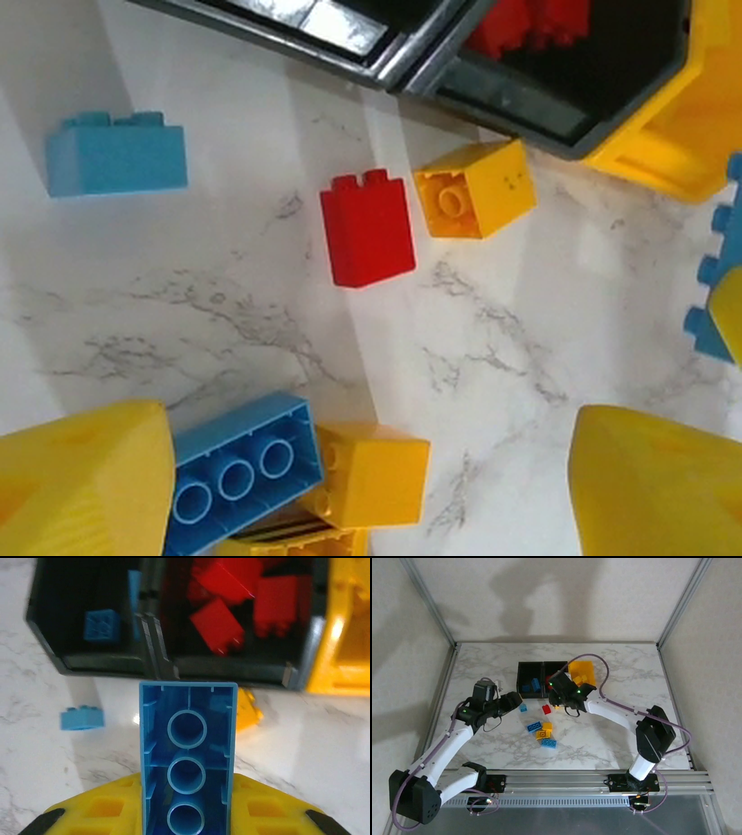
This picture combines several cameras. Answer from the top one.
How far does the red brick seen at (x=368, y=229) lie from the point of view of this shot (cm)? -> 27.4 cm
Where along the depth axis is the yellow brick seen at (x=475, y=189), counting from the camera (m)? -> 0.289 m
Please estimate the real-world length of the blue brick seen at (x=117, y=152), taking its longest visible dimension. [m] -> 0.042 m
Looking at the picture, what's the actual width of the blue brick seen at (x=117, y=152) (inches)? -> 0.8 in
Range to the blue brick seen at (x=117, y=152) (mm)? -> 196 mm
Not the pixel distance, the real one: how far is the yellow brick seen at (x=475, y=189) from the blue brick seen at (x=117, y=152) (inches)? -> 5.8 in
